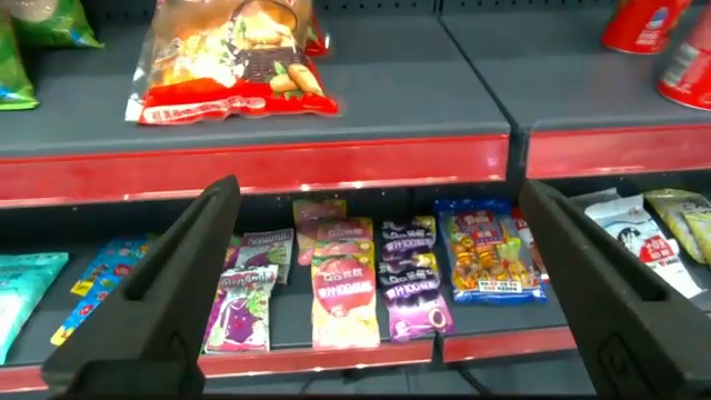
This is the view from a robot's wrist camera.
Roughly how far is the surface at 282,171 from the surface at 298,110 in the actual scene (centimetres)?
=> 6.0
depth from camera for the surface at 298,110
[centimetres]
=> 32.3
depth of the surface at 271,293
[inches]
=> 26.0
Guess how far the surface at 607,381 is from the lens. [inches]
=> 3.3
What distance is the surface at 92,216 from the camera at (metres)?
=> 0.749
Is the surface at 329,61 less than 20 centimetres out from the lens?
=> no
